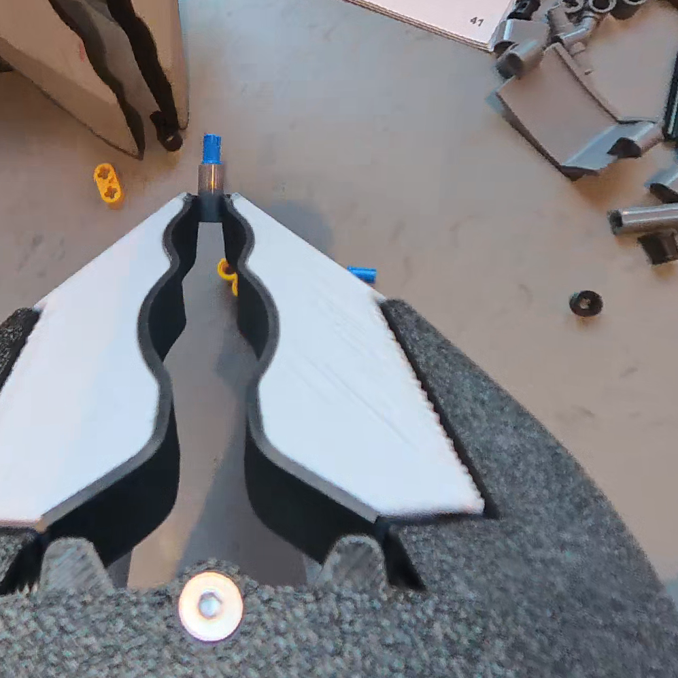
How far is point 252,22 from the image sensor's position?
18.4cm

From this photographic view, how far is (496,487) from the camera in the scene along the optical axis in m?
0.08

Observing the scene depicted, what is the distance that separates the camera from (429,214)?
18.3cm

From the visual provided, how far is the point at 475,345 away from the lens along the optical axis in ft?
0.59

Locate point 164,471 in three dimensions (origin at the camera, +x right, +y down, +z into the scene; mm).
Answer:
(-23, 17, 72)

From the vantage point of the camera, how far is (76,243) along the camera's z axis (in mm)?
179

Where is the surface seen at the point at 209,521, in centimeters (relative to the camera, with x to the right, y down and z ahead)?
(-4.2, 5.6, 17.7)

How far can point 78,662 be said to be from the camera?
0.05 m

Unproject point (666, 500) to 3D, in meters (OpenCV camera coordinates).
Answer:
(0.084, 0.041, 0.181)

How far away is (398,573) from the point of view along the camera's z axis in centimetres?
6.8

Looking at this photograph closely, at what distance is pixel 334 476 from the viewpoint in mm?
73

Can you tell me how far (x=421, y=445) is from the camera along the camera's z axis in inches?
3.12
